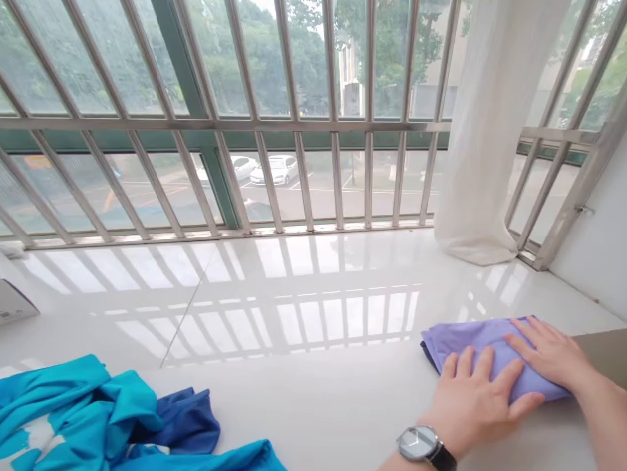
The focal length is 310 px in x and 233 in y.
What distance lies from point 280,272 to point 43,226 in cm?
70.0

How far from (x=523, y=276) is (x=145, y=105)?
118.1 cm

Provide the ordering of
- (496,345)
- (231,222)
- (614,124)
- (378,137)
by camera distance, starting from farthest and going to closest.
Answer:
1. (231,222)
2. (378,137)
3. (614,124)
4. (496,345)

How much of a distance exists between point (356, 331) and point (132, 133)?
4.261ft

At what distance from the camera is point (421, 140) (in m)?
1.00

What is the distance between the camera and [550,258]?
2.346ft

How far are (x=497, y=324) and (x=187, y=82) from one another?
3.270 ft

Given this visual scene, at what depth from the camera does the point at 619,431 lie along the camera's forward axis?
0.22 m

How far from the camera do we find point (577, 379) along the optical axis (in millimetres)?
282

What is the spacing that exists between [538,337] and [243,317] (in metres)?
1.27

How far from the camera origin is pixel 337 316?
1.44 m

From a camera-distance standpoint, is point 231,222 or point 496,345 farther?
point 231,222

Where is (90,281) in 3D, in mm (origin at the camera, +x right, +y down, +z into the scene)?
(-778, 229, 1268)

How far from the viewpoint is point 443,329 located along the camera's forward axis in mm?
419

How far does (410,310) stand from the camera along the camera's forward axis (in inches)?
54.04

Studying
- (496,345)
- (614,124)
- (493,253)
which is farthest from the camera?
(493,253)

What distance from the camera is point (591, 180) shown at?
0.60 m

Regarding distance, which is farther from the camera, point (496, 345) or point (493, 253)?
point (493, 253)

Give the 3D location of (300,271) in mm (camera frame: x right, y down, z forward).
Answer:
(-47, 189, 1241)

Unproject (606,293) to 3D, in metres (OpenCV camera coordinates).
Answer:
(0.671, 0.170, 0.578)

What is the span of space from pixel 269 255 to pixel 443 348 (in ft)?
2.85

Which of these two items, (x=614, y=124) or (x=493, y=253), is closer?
(x=614, y=124)

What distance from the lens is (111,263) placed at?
1.22 meters
